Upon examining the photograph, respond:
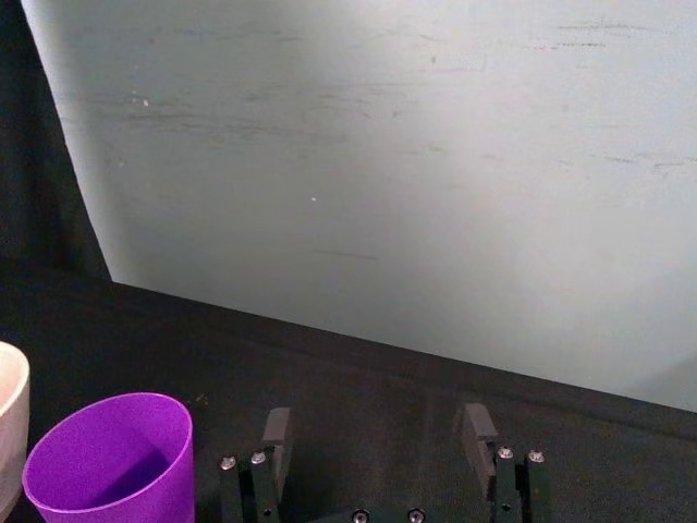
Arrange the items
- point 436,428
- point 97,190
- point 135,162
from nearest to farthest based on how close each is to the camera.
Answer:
point 436,428
point 135,162
point 97,190

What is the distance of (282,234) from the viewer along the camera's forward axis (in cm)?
75.4

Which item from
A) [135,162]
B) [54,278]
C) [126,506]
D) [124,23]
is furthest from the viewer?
[135,162]

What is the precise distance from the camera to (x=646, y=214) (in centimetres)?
54.8

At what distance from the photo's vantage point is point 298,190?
711 mm

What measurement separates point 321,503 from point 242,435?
79 mm

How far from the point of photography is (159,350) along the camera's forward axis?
386 millimetres

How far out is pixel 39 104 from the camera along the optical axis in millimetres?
721

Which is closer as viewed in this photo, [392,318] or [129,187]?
[392,318]

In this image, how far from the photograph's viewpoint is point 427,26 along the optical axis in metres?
0.56

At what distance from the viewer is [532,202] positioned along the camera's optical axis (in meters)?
0.59

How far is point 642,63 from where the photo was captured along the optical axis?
19.40 inches

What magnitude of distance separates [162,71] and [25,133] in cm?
26.3

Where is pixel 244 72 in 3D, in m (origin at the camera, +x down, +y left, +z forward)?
(-0.299, 0.162, 0.672)

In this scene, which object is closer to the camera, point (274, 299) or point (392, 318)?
point (392, 318)

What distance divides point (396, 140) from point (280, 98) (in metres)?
0.20

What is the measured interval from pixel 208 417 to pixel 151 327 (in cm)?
14.2

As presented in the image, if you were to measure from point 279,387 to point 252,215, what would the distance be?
469mm

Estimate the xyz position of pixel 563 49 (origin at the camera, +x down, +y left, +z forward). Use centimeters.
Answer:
(-25.7, -26.1, 51.4)

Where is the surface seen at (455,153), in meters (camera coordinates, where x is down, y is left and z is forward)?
(-0.154, -0.152, 0.603)

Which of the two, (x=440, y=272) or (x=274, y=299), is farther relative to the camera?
(x=274, y=299)

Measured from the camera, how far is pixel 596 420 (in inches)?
12.29
